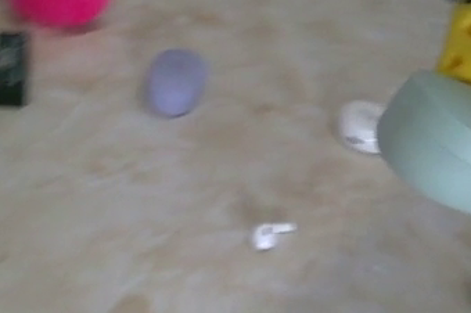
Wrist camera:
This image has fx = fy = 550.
Quick check: the lavender case at x=173, y=82 wider than 2 centimetres?
1) No 2) Yes
Answer: 2) Yes
How far into the scene is the held case at x=468, y=143, counting from the camera?
1) 3 centimetres 2) 5 centimetres 3) 14 centimetres 4) 8 centimetres
Answer: 3) 14 centimetres
Between the lavender case at x=173, y=82 and the held case at x=468, y=143, what's the distance?
1) 14 centimetres 2) 95 centimetres 3) 27 centimetres 4) 51 centimetres
Answer: 3) 27 centimetres
How far into the scene is the lavender case at x=173, y=82, counting from the camera?
1) 71 centimetres 2) 39 centimetres
Answer: 2) 39 centimetres
